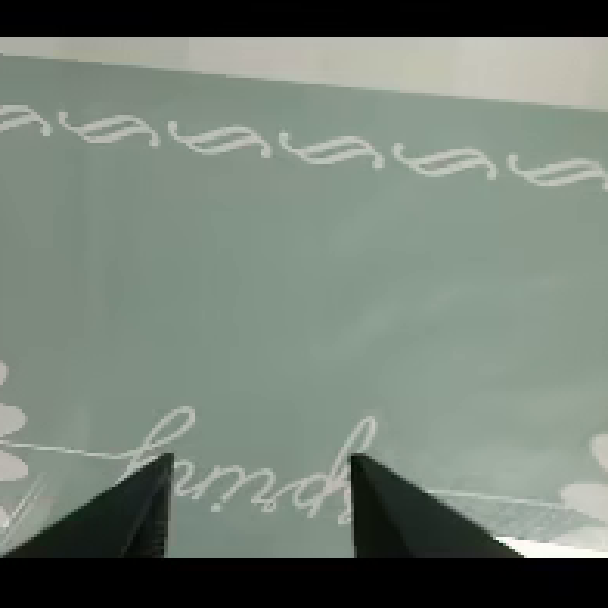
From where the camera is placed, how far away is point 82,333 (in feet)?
0.840

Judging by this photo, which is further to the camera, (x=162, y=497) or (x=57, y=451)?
(x=57, y=451)

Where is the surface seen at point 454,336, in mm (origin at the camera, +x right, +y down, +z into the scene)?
(53, 12, 255)

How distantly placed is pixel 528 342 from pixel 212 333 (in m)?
0.112

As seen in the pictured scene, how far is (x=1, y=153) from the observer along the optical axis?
0.775ft

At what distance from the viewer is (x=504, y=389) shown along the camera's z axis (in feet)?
0.857

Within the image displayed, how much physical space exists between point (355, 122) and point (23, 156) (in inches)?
4.38

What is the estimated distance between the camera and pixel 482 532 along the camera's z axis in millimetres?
143

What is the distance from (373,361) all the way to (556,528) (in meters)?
0.100

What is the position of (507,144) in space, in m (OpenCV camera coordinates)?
(0.065, -0.051, 0.235)

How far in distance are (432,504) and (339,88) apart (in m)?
0.135

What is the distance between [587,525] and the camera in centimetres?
27.8

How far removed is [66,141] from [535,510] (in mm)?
218

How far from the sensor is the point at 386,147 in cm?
23.5

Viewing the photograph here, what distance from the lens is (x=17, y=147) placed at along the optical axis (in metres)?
0.236

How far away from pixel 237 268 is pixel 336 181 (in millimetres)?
45

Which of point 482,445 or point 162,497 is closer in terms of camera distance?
point 162,497

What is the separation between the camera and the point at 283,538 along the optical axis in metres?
0.284

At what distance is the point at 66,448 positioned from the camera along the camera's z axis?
0.271 metres

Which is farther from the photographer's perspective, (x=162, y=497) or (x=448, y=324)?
(x=448, y=324)

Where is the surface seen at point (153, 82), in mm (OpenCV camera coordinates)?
(-48, -71, 230)
